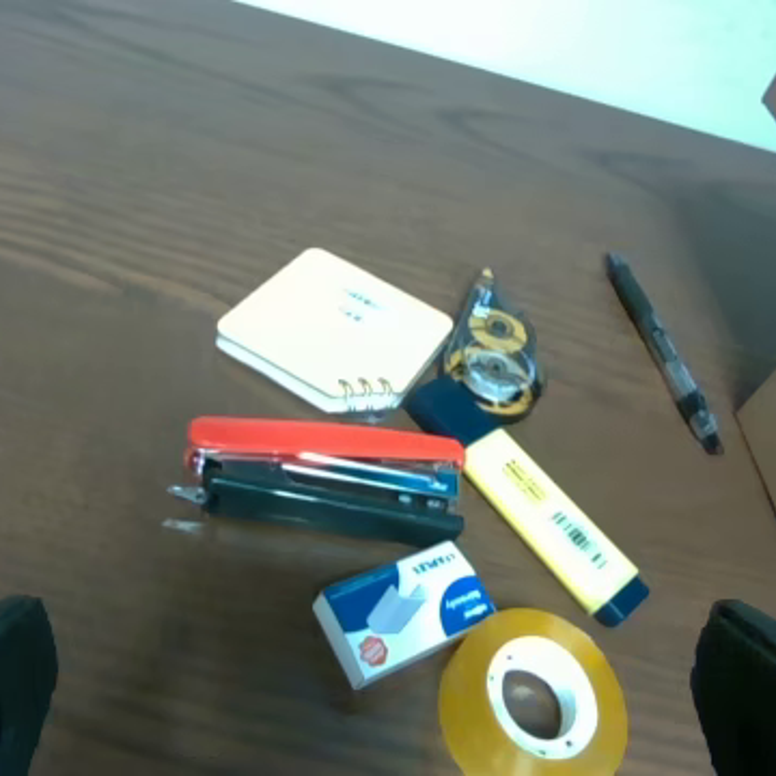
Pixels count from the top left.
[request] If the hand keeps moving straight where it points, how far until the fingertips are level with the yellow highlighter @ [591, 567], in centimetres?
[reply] around 12.6 cm
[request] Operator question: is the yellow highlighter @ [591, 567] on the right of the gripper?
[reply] yes
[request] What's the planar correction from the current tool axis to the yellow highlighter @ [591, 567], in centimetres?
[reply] 8.0 cm right / 9.5 cm down
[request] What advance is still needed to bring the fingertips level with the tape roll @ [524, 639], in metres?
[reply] around 0.094 m
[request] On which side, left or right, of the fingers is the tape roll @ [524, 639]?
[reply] right
